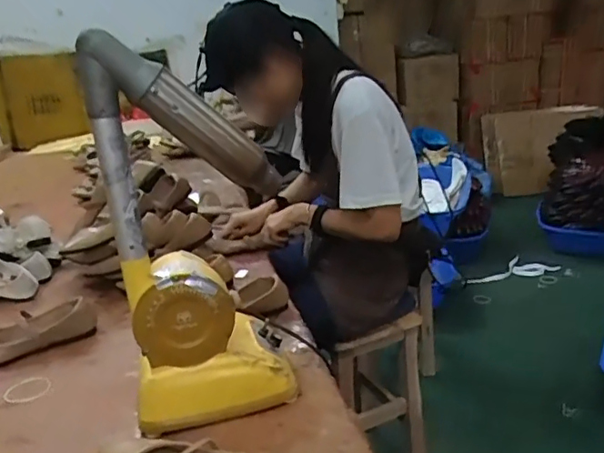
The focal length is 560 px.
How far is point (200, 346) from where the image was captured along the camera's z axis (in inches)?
28.26

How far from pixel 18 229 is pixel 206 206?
1.551 ft

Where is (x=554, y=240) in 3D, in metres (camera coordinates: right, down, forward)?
(1.167, 0.065, 2.590)

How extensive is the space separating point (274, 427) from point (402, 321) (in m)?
0.654

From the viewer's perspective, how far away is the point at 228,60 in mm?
1253

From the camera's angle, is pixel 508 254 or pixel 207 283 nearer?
pixel 207 283

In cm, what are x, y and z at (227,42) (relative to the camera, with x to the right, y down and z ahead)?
(-15.9, -39.6, 120.4)

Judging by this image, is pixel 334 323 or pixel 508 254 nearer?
pixel 334 323

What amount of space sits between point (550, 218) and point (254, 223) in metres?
1.816

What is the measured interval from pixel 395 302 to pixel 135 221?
0.760 meters

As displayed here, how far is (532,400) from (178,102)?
4.900ft

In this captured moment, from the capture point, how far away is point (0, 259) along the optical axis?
118.8 cm

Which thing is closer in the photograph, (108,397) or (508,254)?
(108,397)

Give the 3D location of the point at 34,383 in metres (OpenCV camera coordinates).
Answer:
(-0.414, 0.242, 0.866)

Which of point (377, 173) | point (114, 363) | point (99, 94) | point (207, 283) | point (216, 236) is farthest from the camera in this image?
point (216, 236)

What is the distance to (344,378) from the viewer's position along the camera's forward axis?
4.169ft

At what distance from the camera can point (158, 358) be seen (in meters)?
0.716

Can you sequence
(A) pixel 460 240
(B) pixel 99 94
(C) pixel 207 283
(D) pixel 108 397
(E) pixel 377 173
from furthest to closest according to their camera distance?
(A) pixel 460 240 > (E) pixel 377 173 > (D) pixel 108 397 > (C) pixel 207 283 > (B) pixel 99 94

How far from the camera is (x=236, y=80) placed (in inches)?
51.13

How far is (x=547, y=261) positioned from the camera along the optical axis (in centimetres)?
256.7

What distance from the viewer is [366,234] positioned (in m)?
1.162

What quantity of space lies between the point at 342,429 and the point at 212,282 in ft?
0.803

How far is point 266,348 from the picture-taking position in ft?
2.551
